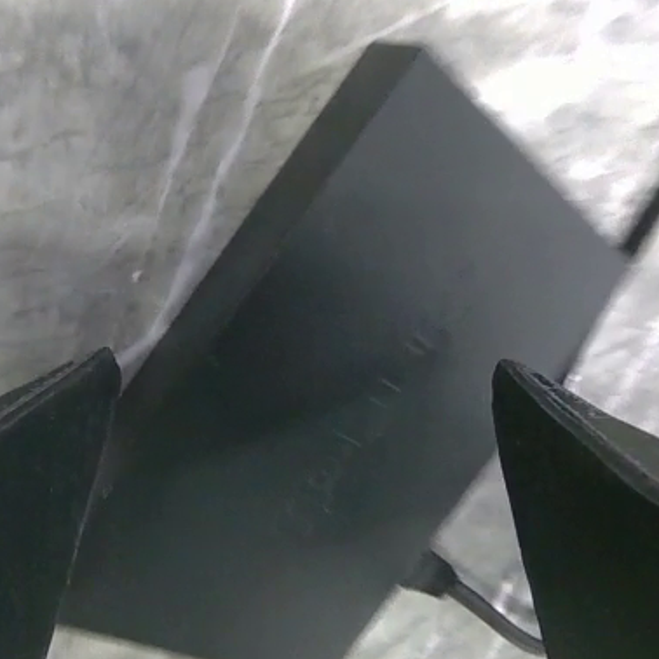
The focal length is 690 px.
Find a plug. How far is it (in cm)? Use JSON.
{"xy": [445, 577], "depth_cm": 22.6}
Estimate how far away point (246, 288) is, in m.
0.151
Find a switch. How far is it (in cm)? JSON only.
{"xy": [349, 372], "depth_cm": 17.0}
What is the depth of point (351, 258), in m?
0.159
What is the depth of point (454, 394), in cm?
18.7
